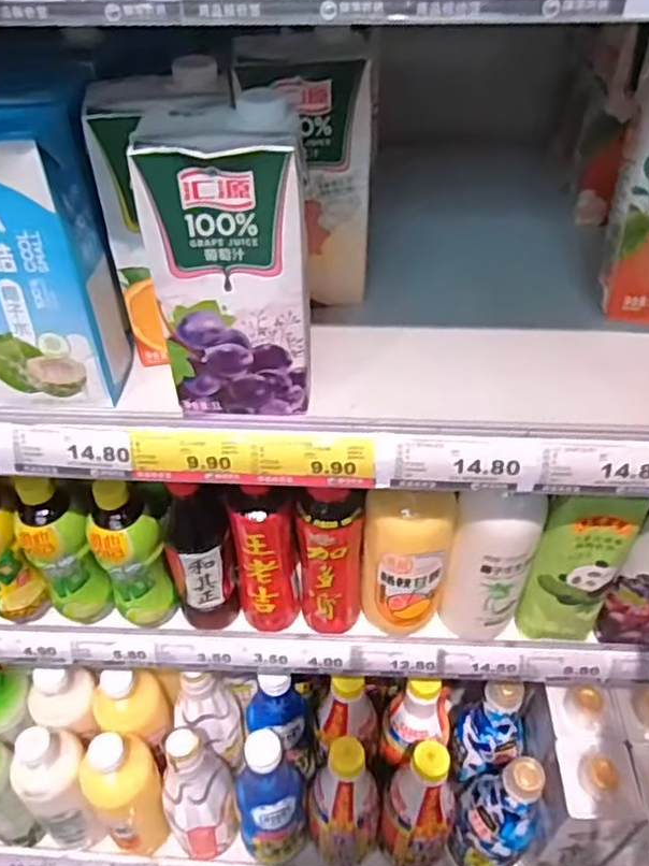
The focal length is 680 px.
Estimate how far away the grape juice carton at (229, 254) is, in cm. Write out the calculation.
Opposite edges: (212, 106), (252, 416)
True size ~ 20.0 cm
Size in the image = sqrt((252 - 212)**2 + (416 - 106)**2) = 313 px
Depth = focal length * true size / size in the image = 680 * 20.0 / 313 = 43.5 cm
